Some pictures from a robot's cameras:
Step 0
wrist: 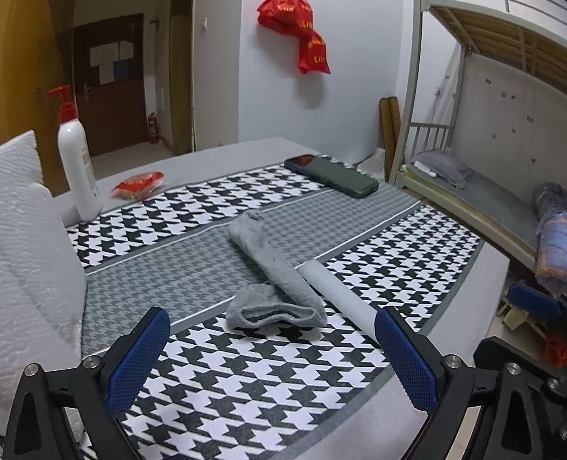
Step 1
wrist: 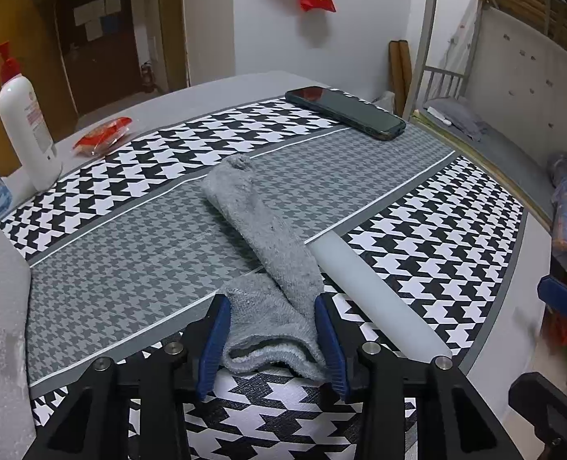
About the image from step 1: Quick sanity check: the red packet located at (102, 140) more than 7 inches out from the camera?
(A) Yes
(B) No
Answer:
A
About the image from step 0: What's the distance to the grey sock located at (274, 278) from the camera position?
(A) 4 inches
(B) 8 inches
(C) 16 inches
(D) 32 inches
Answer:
B
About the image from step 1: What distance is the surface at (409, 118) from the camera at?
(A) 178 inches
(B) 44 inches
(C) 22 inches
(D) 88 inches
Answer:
B
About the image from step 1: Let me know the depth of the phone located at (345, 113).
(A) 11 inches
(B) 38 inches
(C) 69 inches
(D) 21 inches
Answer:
A
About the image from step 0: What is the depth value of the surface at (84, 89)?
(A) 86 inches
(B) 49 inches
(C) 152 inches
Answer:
A
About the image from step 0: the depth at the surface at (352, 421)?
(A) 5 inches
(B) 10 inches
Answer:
A
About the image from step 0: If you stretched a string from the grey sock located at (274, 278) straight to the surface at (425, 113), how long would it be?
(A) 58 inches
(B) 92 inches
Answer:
B
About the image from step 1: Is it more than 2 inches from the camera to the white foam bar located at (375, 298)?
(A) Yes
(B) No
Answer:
A
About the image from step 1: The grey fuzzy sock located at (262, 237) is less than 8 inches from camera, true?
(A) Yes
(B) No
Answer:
A
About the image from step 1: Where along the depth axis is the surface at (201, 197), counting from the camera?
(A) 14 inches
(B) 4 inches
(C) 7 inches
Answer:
C
